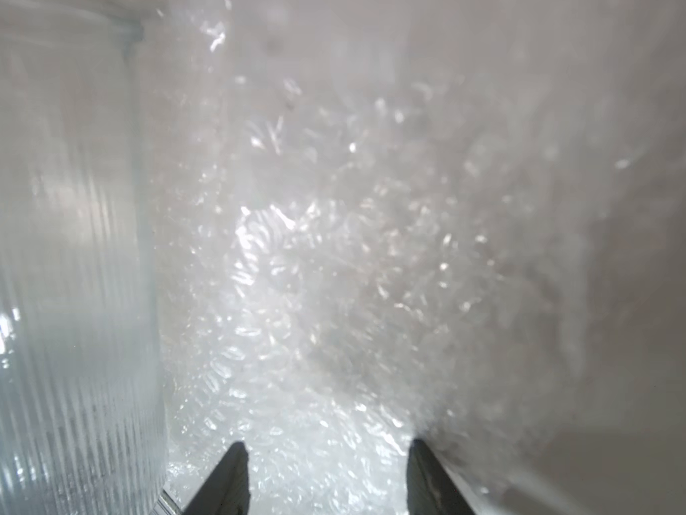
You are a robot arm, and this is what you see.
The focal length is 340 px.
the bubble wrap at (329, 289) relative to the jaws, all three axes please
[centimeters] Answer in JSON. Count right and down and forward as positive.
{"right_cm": 0.3, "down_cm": -4.4, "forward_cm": 1.6}
